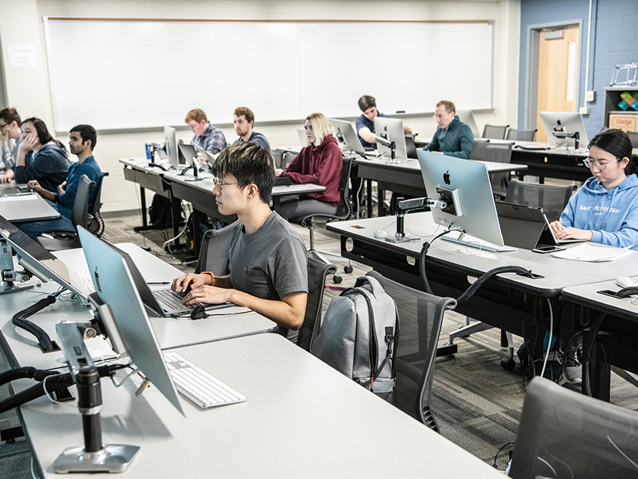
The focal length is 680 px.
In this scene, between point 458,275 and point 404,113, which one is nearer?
point 458,275

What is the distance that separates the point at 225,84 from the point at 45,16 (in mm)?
2100

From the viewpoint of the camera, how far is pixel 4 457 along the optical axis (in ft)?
8.40

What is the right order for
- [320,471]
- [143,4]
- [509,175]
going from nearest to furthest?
[320,471] < [509,175] < [143,4]

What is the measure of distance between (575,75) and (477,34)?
4.85 ft

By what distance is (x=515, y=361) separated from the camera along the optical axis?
334 centimetres

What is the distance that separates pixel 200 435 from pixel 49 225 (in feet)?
11.4

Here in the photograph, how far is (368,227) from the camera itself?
3.41 m

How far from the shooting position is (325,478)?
123 cm

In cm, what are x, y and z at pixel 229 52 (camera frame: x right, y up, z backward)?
(-107, 225, -816)

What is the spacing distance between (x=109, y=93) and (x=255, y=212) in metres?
5.99

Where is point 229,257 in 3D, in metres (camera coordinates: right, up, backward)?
(-0.32, -0.06, -2.44)

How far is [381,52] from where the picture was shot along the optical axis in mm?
9090

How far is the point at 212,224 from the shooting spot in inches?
219

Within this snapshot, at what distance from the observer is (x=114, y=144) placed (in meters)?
7.79

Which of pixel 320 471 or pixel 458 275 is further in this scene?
pixel 458 275

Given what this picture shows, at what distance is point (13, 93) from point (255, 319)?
19.9 ft

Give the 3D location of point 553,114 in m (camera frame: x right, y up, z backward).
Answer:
(2.28, 1.22, -6.68)

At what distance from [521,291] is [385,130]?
415 centimetres

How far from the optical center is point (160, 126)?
798cm

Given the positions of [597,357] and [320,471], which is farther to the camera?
[597,357]

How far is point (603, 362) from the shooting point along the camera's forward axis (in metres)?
2.33

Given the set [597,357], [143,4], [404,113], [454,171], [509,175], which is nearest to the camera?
[597,357]
